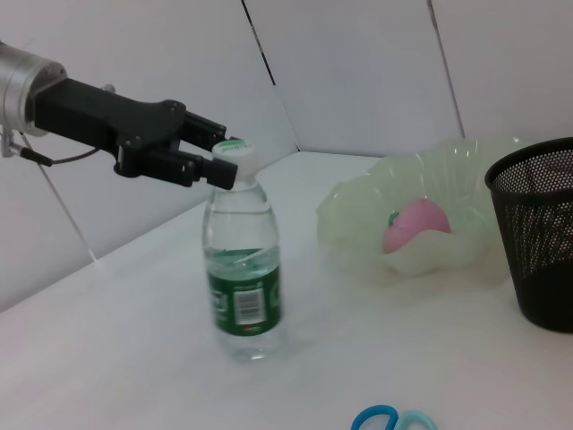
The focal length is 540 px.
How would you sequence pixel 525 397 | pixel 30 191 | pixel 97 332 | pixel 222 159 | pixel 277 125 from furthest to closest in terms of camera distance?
pixel 277 125 > pixel 30 191 > pixel 97 332 > pixel 222 159 > pixel 525 397

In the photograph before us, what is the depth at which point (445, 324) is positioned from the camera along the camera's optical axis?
40.5 cm

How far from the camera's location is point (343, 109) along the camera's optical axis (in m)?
0.819

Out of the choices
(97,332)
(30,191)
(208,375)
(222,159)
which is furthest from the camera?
(30,191)

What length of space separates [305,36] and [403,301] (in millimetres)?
488

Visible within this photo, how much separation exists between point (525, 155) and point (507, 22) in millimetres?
204

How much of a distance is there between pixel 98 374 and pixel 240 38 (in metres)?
0.592

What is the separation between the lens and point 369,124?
786 mm

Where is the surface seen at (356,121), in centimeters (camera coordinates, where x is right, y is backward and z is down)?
(9.6, -80.8, -14.1)

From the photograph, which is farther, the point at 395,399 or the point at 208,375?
the point at 208,375

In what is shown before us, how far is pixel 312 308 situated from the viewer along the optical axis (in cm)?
49.2

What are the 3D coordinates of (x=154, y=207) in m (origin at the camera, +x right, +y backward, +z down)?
(-0.226, -0.891, -0.015)

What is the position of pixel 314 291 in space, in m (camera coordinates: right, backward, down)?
(0.021, -0.518, 0.072)

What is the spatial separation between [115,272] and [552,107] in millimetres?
581

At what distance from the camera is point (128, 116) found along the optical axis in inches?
14.47

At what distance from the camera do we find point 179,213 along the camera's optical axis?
91.1cm

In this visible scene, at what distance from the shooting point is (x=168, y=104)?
39.3cm

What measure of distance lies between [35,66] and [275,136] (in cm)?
63.9

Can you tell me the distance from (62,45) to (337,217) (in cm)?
49.2

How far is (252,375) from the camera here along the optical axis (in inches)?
17.05

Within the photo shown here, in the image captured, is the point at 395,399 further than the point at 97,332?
No

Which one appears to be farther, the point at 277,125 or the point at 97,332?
the point at 277,125

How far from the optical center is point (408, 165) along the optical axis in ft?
1.969
